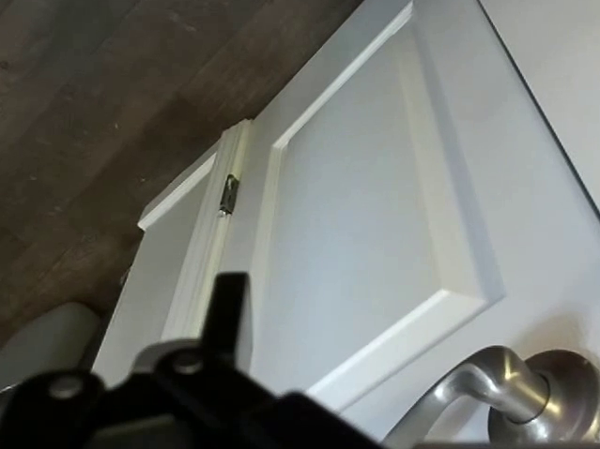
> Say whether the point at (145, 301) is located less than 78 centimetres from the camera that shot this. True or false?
false
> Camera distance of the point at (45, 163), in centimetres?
The camera is 137 centimetres from the point at (45, 163).
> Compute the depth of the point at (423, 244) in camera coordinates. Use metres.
The point at (423, 244) sits about 0.54 metres away.
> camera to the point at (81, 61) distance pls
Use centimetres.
124 centimetres or so.
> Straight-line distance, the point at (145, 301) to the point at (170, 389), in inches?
Approximately 38 inches.
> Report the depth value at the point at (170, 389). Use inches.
Its depth is about 4 inches.
